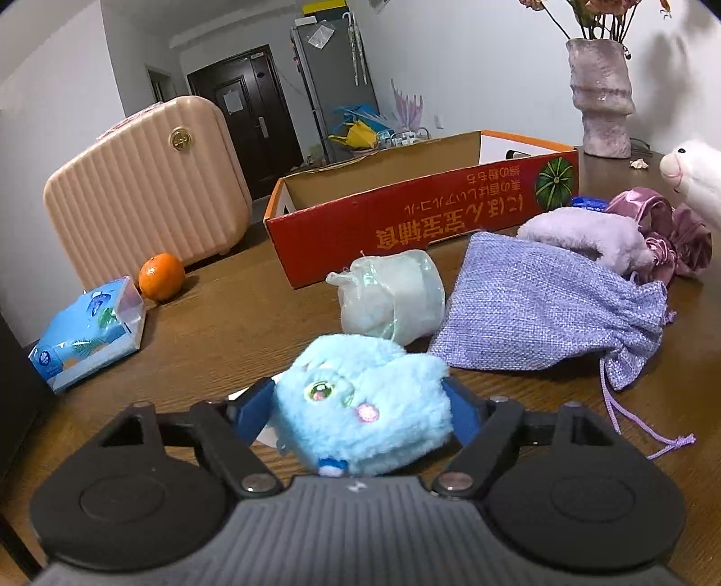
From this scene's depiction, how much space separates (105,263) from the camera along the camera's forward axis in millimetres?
389

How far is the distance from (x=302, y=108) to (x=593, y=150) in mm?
4373

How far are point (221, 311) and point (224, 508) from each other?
0.936ft

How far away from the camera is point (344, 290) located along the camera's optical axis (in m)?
0.184

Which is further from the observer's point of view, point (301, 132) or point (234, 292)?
point (301, 132)

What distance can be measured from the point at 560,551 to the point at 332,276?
0.173 metres

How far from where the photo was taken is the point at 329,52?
228.6 cm

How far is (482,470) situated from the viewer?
2.47 inches

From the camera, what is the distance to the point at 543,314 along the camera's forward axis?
0.148 meters

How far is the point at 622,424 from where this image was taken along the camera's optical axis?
0.116 meters

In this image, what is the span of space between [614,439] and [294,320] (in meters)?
0.234

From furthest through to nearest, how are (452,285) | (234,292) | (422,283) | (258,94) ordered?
(258,94) > (234,292) > (452,285) > (422,283)

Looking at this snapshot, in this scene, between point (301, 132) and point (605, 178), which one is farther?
point (301, 132)

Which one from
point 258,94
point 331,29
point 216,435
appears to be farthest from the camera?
point 258,94

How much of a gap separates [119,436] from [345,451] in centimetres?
8.0

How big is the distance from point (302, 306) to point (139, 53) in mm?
3570

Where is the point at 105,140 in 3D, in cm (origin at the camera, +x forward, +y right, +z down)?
(31.3, -33.5, -21.4)

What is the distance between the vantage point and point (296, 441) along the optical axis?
0.409ft

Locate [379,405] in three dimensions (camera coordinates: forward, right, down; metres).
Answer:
(0.128, 0.008, 0.041)

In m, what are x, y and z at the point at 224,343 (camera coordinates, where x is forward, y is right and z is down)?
(0.262, -0.111, 0.034)

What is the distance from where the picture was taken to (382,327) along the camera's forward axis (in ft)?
0.586

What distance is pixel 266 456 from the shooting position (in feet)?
0.527
